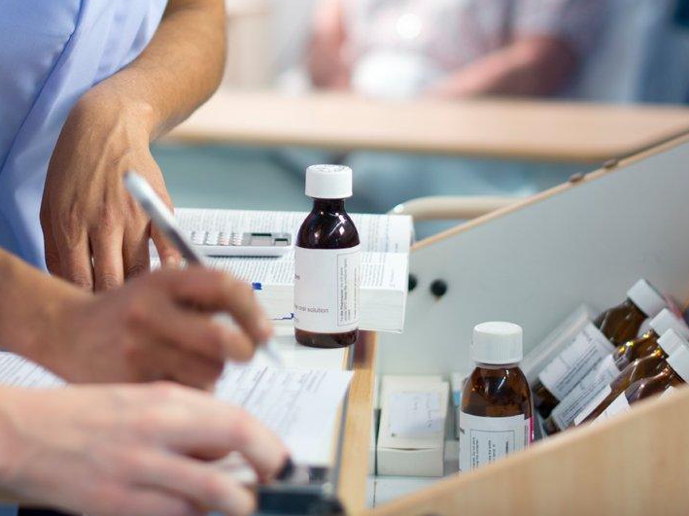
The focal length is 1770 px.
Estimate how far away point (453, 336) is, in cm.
144.4
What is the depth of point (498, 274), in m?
1.43
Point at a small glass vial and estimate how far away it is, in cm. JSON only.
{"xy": [327, 262], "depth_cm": 118.0}
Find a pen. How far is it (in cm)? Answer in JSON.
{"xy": [175, 234], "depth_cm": 101.6}
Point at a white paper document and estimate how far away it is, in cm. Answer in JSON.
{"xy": [239, 385], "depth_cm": 110.7}
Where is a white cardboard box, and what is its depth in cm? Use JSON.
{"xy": [412, 426], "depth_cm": 129.1}
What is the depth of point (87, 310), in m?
0.99
